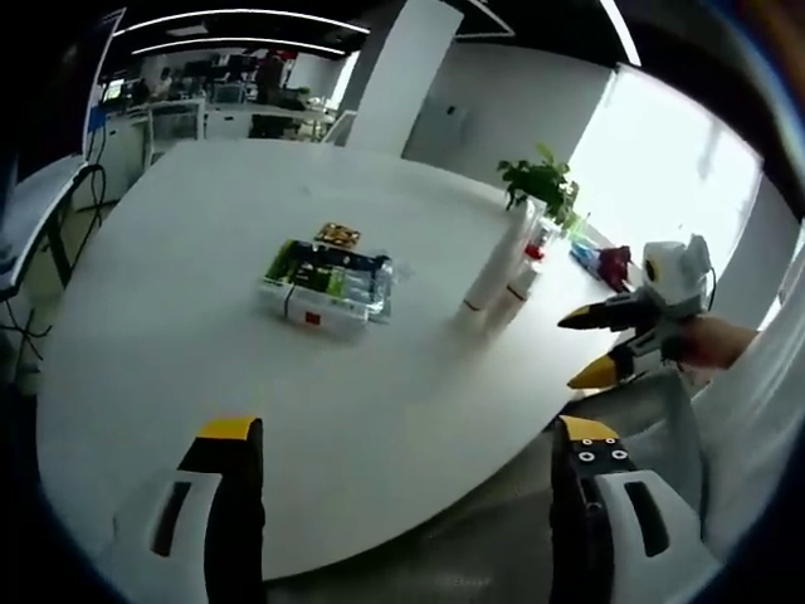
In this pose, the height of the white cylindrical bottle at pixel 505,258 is 6.9 inches.
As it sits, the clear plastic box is 1.1 inches tall.
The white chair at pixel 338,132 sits 65.7 inches from the camera.
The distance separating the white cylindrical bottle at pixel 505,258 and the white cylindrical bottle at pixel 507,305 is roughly 2.3 inches.
